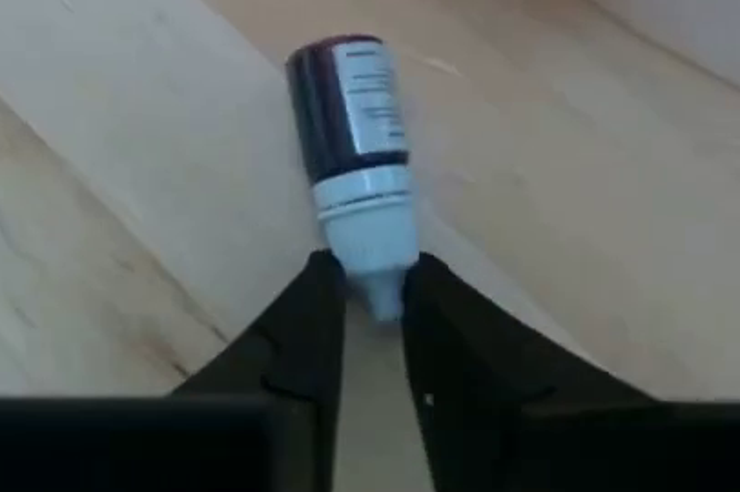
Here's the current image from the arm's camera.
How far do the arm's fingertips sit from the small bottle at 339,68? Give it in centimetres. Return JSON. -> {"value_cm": 3.9}
